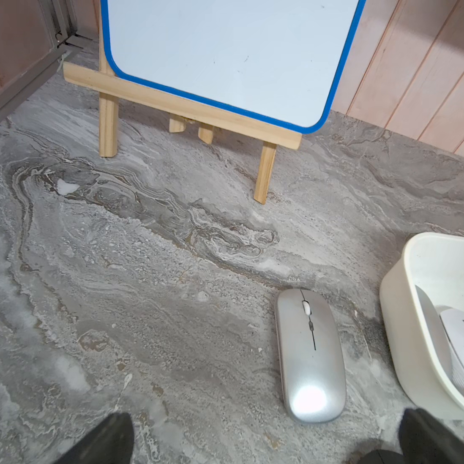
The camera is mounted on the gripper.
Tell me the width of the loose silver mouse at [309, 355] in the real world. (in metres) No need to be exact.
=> roughly 0.05 metres
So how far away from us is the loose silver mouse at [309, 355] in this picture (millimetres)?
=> roughly 234 millimetres
